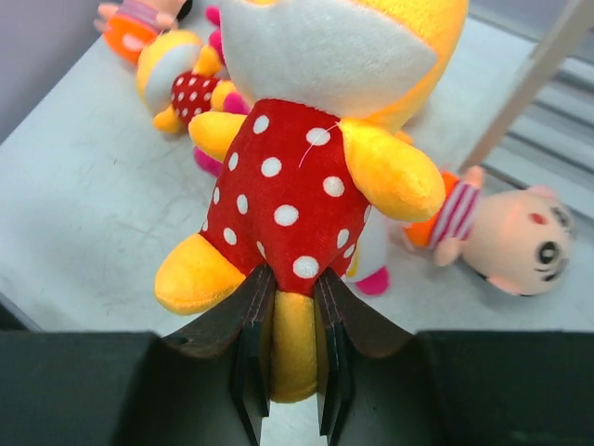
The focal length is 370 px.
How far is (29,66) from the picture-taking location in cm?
56.5

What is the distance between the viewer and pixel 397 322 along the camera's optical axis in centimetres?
42.1

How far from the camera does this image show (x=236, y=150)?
144 mm

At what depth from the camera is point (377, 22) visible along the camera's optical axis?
0.350ft

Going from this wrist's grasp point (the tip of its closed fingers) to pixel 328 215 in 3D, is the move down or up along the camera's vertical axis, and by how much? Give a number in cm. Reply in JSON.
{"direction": "up", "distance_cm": 2.1}

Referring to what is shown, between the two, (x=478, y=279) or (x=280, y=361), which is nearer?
(x=280, y=361)

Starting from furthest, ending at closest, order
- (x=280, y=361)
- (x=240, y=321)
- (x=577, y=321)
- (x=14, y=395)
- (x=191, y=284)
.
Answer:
(x=577, y=321), (x=191, y=284), (x=280, y=361), (x=240, y=321), (x=14, y=395)

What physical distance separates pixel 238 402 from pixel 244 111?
1.274 feet

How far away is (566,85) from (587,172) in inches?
4.82

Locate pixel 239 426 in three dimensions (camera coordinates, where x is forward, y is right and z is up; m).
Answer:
(0.079, -0.012, -0.045)

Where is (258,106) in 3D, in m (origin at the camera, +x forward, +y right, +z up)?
(0.143, -0.014, 0.045)

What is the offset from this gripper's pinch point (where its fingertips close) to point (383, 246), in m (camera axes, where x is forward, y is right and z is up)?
(0.250, 0.100, -0.008)

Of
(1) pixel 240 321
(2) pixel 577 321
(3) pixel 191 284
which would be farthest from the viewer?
(2) pixel 577 321

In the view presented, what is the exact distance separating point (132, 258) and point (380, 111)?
43.7 centimetres

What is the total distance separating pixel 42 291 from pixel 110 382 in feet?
1.82

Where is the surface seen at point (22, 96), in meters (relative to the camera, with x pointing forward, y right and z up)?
(0.579, -0.437, 0.201)

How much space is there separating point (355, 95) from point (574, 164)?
466 mm

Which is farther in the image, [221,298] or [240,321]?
[221,298]

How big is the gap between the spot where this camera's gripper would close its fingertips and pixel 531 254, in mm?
295

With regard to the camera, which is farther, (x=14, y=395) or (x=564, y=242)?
(x=564, y=242)

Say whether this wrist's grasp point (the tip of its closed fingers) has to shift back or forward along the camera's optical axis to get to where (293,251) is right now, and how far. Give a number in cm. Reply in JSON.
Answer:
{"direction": "back", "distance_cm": 3.0}

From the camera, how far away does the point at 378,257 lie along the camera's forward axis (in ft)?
1.30

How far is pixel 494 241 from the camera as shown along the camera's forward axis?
14.03 inches

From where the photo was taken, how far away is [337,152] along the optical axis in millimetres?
127

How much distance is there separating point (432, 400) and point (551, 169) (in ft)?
1.74

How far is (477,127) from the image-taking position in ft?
1.58

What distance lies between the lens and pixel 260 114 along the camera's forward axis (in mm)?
139
